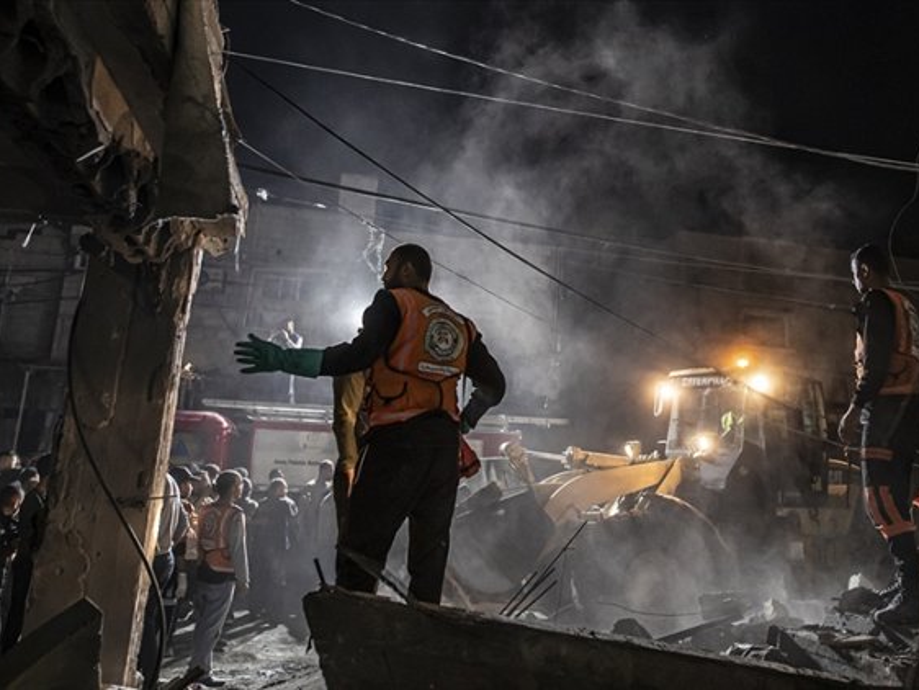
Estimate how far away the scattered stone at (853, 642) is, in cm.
390.0
